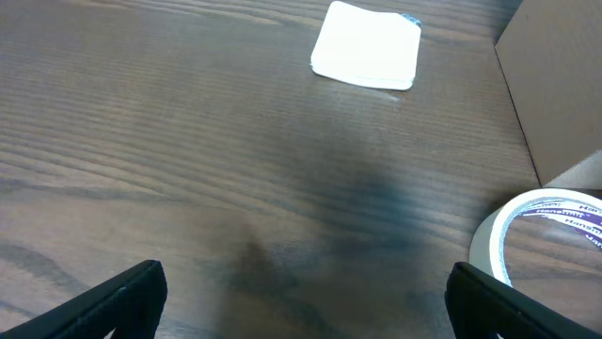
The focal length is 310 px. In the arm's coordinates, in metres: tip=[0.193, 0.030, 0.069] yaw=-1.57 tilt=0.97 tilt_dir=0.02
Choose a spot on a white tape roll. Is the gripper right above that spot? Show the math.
White tape roll: at (541, 234)
Going straight down, the gripper lands at: (303, 306)
Error right in the picture ≈ 0.143 m
Error up in the picture ≈ 0.040 m
Picture right, in the arm's axes = (cos(yaw), sin(yaw)) = (cos(-1.57), sin(-1.57)) = (0.001, -1.000)
Picture up, in the arm's axes = (-sin(yaw), cos(yaw)) = (1.000, 0.001)
Move = error right × picture right + error up × picture up = 0.143 × (0.001, -1.000) + 0.040 × (1.000, 0.001) = (0.040, -0.143) m
Target = tip + move = (0.193, 0.030) + (0.040, -0.143) = (0.233, -0.113) m
Length of the move = √(0.040² + (-0.143)²) = 0.148 m
Lined up (within 0.02 m)? 0.148 ≥ 0.02, so no
